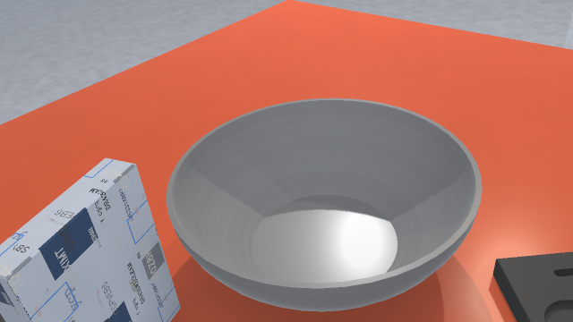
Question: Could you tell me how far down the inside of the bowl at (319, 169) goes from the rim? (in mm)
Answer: 62

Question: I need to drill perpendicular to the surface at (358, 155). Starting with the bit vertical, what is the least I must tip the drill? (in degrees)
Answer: 48

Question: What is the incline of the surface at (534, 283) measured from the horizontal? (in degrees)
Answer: 0

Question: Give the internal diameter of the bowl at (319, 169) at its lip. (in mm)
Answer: 191

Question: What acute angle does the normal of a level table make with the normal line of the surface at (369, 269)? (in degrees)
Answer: 0

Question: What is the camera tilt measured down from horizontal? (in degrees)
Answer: 34

